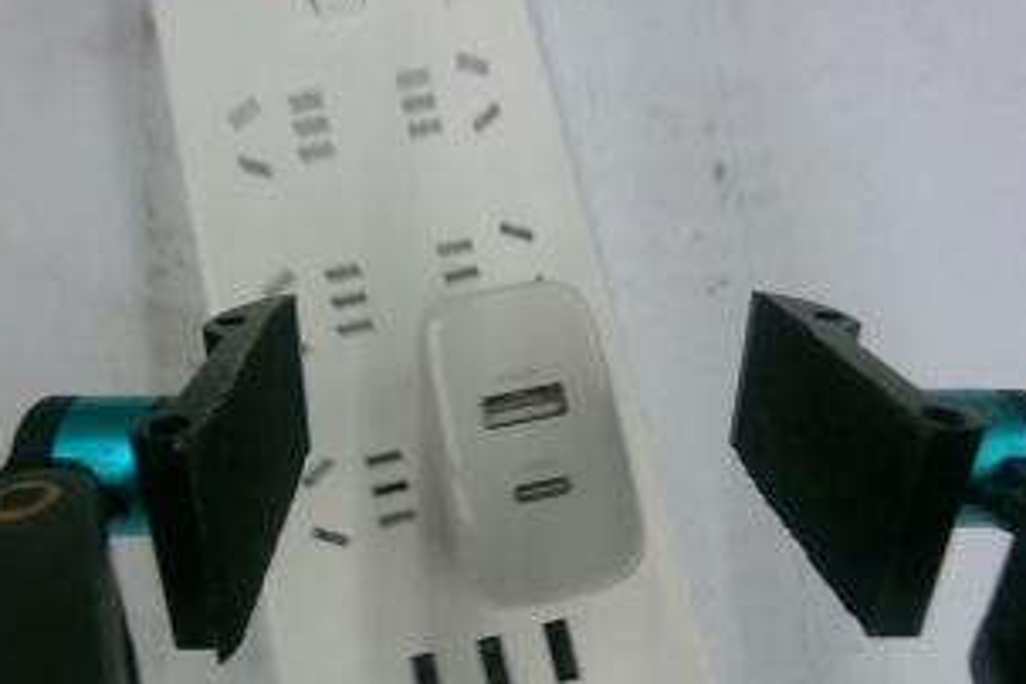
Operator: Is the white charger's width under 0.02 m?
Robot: Nope
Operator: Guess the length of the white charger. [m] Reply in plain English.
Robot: 0.066 m, roughly.
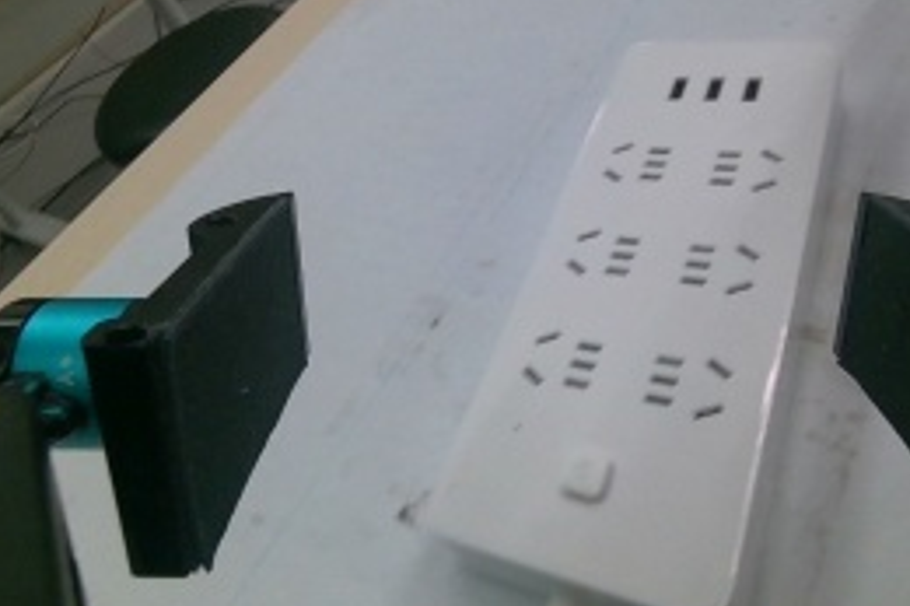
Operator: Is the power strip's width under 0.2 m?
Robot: Yep
